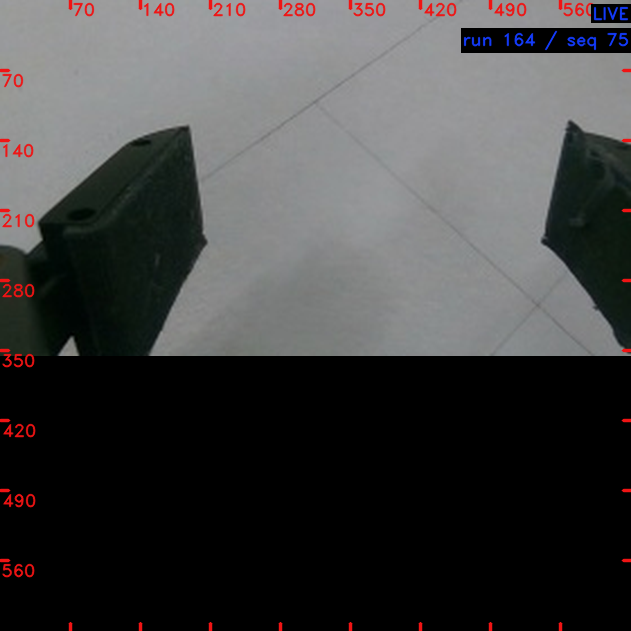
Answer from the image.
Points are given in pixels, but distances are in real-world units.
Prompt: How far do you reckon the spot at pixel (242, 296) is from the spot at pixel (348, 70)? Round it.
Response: About 8 centimeters.

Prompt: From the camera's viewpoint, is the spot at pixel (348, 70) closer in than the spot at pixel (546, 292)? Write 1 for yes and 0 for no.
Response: 0

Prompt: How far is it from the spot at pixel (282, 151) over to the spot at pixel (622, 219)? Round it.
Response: Somewhere around 10 centimeters.

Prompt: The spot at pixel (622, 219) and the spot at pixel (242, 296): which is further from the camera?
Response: The farther one is the spot at pixel (242, 296).

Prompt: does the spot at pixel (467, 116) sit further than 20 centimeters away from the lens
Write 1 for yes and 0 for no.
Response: 0

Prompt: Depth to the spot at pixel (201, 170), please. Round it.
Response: That's 15 centimeters.

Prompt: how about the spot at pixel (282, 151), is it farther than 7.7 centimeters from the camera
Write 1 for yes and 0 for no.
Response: 1

